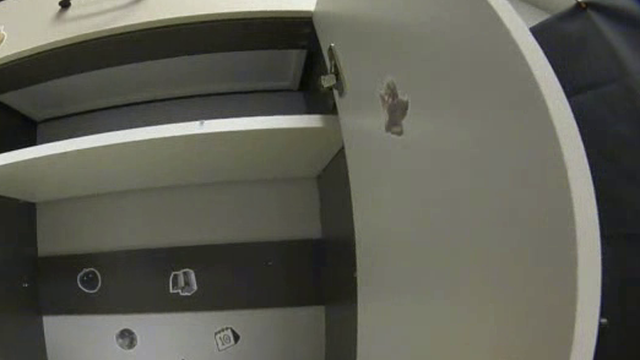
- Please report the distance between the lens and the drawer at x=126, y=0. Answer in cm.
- Approx. 39.3 cm
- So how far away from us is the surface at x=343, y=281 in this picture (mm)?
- Approx. 488 mm
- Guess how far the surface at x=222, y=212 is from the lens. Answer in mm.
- Approx. 643 mm
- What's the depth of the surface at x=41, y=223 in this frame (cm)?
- Approx. 57.3 cm
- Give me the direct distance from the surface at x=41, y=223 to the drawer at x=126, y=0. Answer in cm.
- Approx. 47.8 cm
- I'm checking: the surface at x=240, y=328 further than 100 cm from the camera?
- Nope
